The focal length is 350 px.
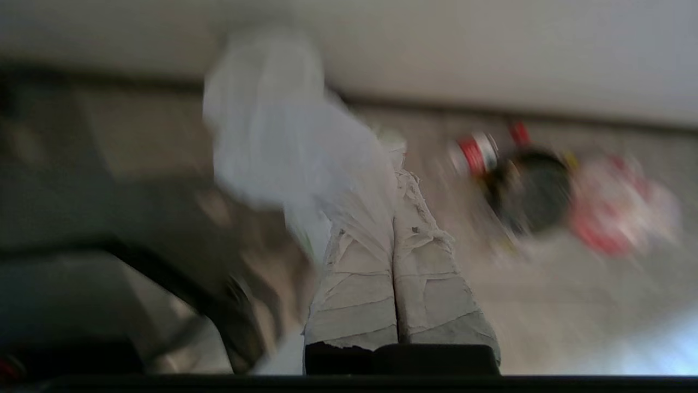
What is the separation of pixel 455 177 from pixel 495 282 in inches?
9.03

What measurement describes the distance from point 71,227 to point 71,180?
8.3 centimetres

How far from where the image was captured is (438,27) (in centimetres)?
41.3

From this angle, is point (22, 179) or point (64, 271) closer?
point (64, 271)

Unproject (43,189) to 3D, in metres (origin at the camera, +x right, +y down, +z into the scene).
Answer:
(-0.546, -0.015, 0.624)

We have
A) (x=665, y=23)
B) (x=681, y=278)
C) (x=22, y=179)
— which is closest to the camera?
(x=665, y=23)

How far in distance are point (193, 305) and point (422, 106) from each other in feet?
1.759

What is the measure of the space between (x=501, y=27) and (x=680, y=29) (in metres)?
0.207

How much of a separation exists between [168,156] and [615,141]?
0.913m

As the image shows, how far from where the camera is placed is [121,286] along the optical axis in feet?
1.384

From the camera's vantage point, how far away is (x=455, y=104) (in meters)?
0.704

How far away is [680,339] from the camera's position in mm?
766

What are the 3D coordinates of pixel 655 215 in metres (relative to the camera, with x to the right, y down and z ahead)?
(0.656, 0.039, 0.749)

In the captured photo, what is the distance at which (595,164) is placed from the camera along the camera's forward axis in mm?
695

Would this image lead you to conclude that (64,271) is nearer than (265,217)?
Yes

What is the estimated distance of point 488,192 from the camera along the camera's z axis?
713 mm

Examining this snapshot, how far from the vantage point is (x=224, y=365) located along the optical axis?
443 millimetres

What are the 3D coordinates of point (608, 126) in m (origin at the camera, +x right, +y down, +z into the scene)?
(0.556, -0.152, 0.750)

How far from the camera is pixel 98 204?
63.4 centimetres

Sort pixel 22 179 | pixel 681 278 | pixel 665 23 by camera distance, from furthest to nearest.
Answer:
1. pixel 681 278
2. pixel 22 179
3. pixel 665 23

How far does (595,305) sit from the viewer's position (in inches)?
29.18

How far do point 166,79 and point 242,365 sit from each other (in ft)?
1.674

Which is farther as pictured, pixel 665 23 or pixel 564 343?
pixel 564 343
